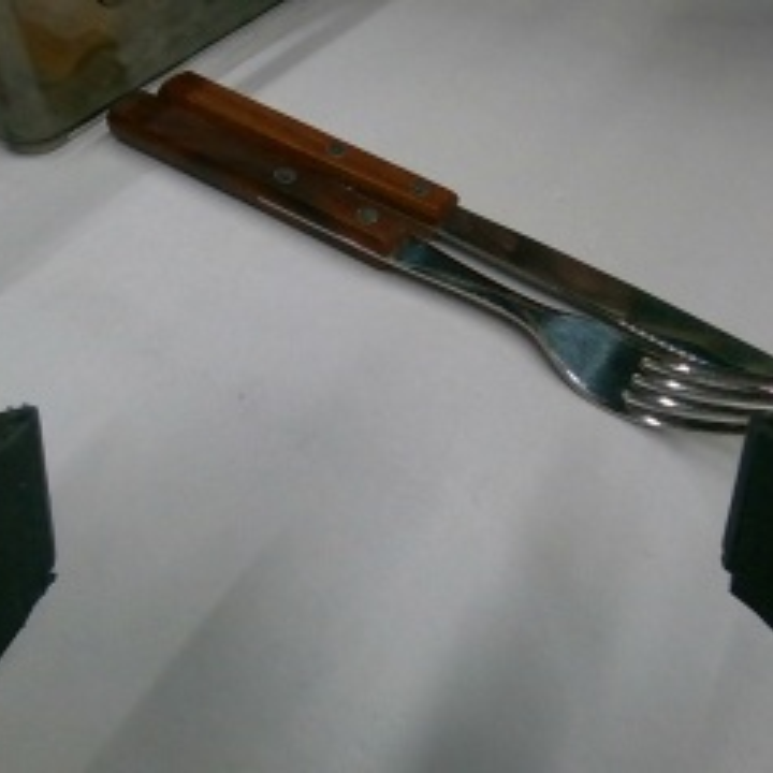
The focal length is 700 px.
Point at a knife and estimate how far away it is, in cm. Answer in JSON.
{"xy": [603, 297], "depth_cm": 17.4}
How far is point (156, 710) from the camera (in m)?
0.12
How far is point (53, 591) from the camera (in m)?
0.13
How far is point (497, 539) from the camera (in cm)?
13.8
